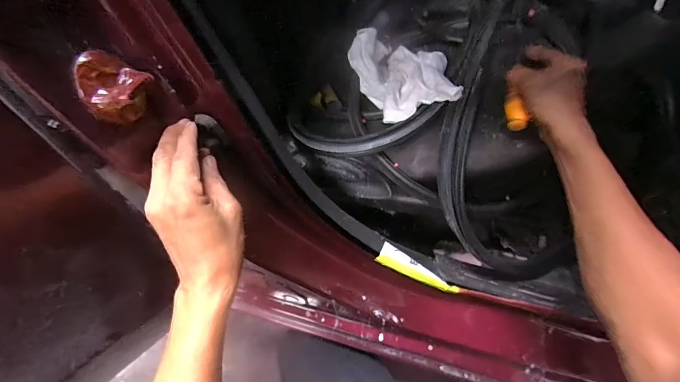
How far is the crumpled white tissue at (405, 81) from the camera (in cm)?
50.5
